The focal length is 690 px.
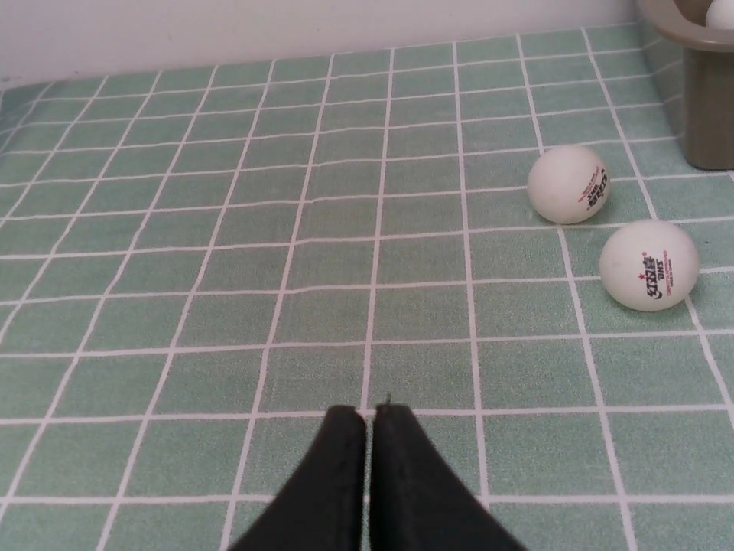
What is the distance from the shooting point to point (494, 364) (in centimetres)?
33.2

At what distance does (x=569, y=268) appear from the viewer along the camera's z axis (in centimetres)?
37.4

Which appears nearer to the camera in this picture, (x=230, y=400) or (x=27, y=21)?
(x=230, y=400)

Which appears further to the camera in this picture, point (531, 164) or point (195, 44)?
point (195, 44)

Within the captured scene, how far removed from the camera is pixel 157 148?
20.98 inches

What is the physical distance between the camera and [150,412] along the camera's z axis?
1.115ft

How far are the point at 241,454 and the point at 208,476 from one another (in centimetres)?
1.7

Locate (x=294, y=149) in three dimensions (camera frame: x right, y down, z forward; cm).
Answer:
(-5.3, -9.2, 50.3)

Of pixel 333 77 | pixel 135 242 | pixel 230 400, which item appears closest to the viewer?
pixel 230 400

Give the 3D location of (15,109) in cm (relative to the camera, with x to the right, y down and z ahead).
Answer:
(-31.4, -14.8, 61.7)

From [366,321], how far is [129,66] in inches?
16.25

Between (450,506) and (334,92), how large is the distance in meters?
0.506

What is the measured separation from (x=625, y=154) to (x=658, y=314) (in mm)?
140

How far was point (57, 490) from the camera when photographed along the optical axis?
0.311m

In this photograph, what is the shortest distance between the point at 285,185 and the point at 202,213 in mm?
59

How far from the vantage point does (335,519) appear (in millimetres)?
79

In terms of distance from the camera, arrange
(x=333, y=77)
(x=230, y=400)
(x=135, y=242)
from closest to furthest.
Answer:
(x=230, y=400)
(x=135, y=242)
(x=333, y=77)

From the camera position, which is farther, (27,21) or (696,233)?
(27,21)

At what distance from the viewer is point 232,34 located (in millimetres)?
610

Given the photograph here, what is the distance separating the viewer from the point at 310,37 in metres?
0.607

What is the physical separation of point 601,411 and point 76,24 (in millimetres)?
554

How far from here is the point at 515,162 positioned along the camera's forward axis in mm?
453

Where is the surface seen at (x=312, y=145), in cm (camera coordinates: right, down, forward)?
(-4.0, -9.5, 50.3)
